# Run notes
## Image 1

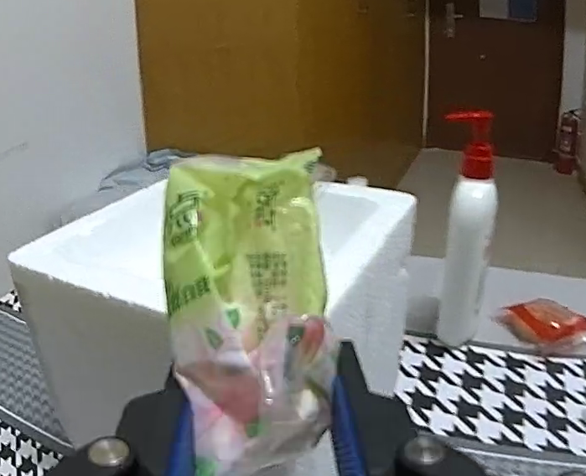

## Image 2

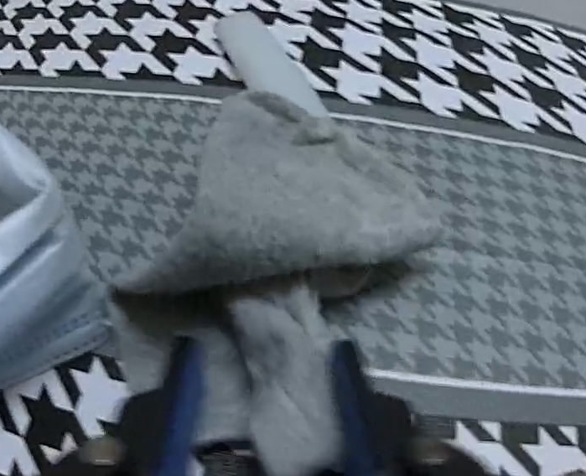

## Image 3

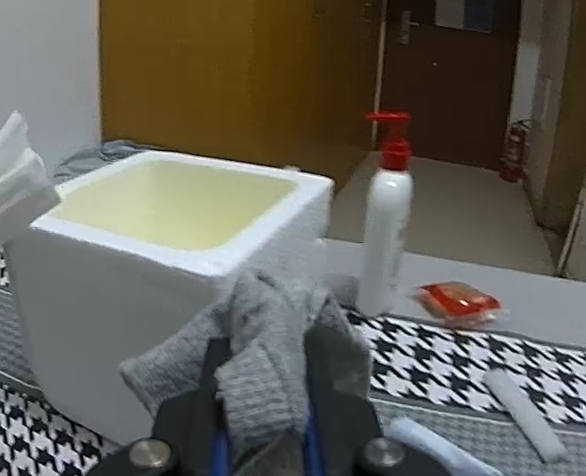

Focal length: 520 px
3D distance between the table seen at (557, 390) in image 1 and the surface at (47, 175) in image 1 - 1388mm.
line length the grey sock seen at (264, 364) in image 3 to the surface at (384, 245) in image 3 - 399mm.
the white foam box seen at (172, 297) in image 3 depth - 255mm.
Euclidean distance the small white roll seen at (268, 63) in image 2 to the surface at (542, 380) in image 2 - 157mm.
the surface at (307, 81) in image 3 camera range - 2108mm.
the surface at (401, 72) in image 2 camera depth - 220mm.
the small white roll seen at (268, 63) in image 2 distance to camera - 203mm.
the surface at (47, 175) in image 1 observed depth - 1359mm.
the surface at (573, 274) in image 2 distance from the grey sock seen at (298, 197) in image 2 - 97mm.
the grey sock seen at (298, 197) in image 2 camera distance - 136mm.
